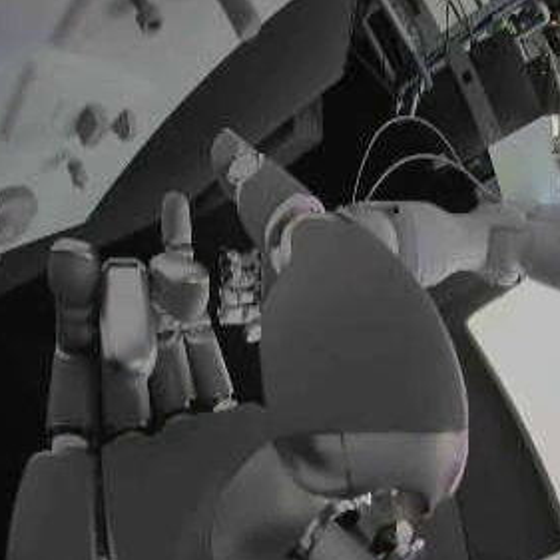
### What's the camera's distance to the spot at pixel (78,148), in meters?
0.173 m

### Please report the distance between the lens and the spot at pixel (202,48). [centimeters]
18.4 cm

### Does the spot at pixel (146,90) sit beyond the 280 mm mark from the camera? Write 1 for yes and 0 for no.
0

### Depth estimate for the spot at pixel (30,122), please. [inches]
4.3 in

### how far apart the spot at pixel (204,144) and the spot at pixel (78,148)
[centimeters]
26.3 cm

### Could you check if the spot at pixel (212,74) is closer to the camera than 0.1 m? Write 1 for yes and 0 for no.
0

